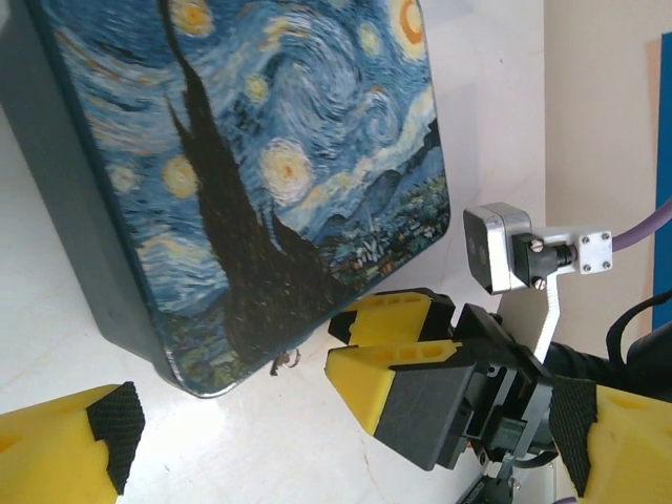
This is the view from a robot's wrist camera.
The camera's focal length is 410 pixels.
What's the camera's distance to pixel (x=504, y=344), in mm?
210 millimetres
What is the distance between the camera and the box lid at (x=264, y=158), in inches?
5.3 inches
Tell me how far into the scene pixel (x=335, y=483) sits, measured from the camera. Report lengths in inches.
11.0 inches
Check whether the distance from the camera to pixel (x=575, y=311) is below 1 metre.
yes
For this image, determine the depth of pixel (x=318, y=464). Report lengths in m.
0.266 metres
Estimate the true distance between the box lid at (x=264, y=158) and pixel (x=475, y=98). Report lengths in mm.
345 millimetres
